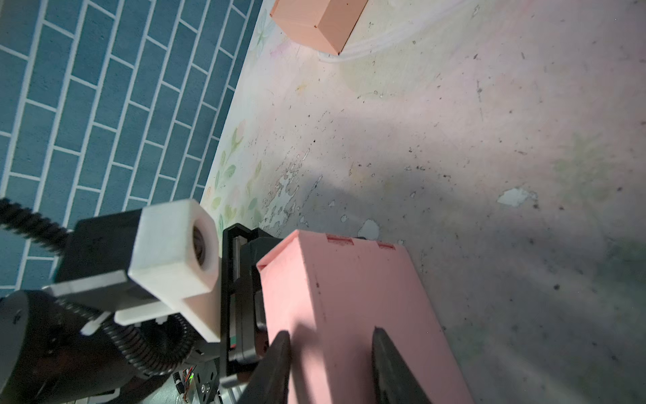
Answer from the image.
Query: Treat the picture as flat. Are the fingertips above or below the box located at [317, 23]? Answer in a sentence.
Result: In the picture, the fingertips are below the box located at [317, 23].
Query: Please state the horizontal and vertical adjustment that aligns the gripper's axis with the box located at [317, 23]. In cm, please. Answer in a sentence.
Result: The move is 0.8 cm left and 14.7 cm up.
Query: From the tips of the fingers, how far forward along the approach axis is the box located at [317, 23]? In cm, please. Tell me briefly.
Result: Around 24.4 cm forward.
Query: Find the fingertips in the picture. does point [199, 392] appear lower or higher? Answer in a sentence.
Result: In the picture, point [199, 392] appears lower than the fingertips.
